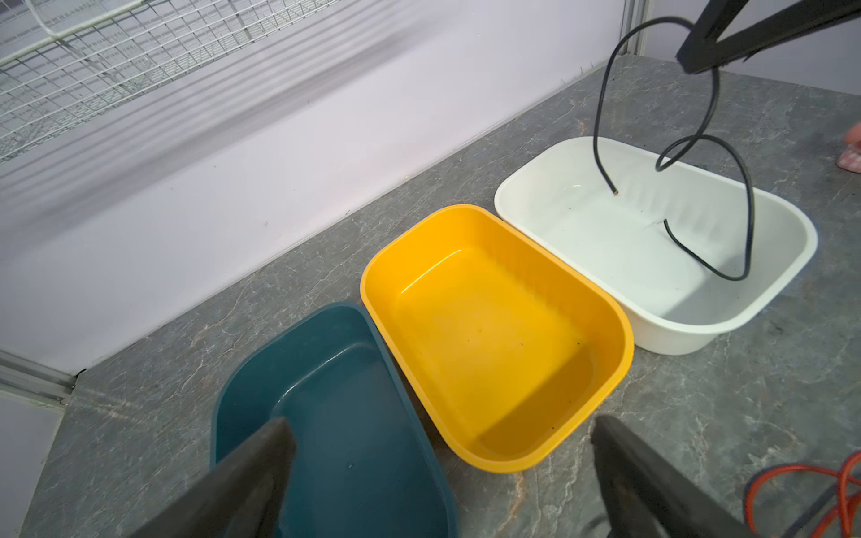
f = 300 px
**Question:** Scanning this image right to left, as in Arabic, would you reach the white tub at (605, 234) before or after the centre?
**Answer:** before

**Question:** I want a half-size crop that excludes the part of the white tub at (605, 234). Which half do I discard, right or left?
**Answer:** right

